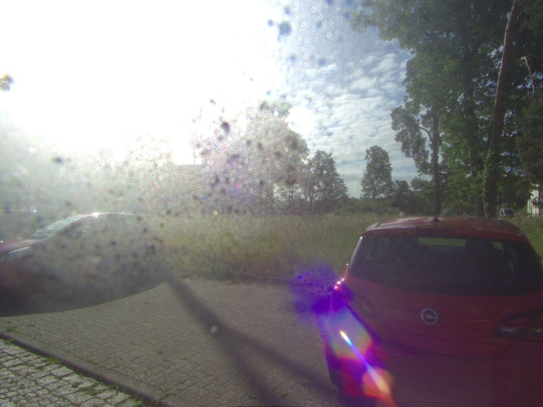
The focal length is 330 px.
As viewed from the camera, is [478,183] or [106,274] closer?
[106,274]

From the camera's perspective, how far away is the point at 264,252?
8228mm

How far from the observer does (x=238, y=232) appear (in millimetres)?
8724

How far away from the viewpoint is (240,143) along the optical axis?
53.5 m

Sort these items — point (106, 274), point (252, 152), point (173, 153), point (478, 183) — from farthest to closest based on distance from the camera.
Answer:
point (173, 153) → point (252, 152) → point (478, 183) → point (106, 274)

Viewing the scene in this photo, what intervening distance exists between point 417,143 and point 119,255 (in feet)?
141

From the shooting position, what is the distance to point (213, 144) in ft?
158

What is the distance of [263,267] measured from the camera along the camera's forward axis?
781 cm

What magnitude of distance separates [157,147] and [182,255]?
66.8 meters

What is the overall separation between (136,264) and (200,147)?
47.9 metres

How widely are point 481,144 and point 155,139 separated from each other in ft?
204

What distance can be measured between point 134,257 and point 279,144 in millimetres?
46876

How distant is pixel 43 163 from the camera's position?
6477cm

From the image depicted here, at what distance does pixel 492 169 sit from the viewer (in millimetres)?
20943

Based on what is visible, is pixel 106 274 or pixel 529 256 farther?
pixel 106 274

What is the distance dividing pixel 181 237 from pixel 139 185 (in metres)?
68.2

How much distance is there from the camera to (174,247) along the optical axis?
1015 cm

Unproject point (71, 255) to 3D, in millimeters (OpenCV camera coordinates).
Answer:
(-4155, 1030, 6772)

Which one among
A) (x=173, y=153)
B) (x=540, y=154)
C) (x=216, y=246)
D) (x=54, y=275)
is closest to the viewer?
(x=54, y=275)

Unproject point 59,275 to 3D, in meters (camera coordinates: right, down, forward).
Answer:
(-4.26, 1.39, 6.57)

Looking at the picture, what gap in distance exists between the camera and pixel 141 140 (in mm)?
76086

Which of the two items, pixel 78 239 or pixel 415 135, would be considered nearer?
pixel 78 239

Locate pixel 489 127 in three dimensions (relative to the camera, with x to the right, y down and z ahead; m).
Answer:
(14.27, -4.79, 22.32)
